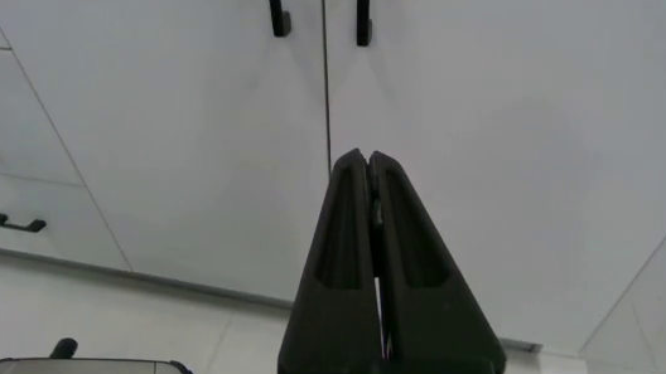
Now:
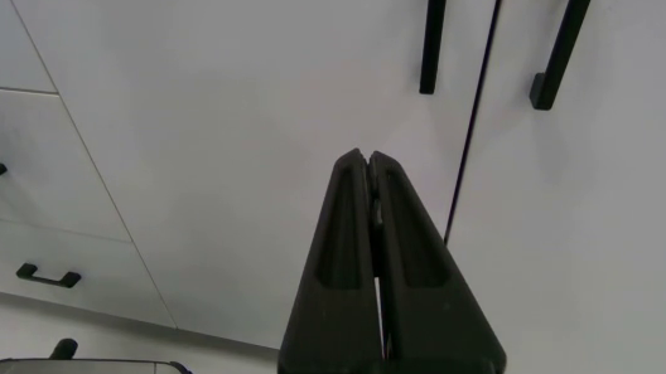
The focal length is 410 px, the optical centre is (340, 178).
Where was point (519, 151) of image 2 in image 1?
[362, 84]
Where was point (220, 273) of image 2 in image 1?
[159, 211]
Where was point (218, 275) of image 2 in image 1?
[158, 212]
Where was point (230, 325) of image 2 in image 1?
[175, 264]
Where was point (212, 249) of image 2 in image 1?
[149, 188]
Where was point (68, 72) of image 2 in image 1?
[17, 29]
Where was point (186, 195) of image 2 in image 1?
[122, 137]
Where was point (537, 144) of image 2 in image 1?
[373, 76]
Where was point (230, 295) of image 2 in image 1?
[170, 232]
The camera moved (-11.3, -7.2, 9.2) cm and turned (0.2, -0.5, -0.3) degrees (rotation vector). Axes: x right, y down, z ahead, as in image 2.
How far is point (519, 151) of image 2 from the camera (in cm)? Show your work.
Match in image 1: (362, 84)
Lens distortion: small
Corrected for the turn = (362, 84) rotated by (-0.2, 0.5, 0.3) degrees = (366, 86)
Parallax in x = 366 - 519 = -153 px
Pixels from centre = 366 - 340 = 26 px
Depth = (focal length * move right - pixels from centre * move ahead) / parallax = (410 * (-11.3) - 26 * 9.2) / (-153) = (-4633 - 239.2) / (-153) = -4872.2 / (-153) = 31.8 cm
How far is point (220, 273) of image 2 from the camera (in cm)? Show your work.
Match in image 1: (159, 211)
Lens distortion: small
Corrected for the turn = (159, 211) rotated by (-0.2, 0.5, 0.3) degrees = (163, 211)
Parallax in y = 211 - 273 = -62 px
Pixels from centre = 211 - 178 = 33 px
Depth = (focal length * move down - pixels from centre * move ahead) / parallax = (410 * (-7.2) - 33 * 9.2) / (-62) = (-2952 - 303.6) / (-62) = -3255.6 / (-62) = 52.5 cm
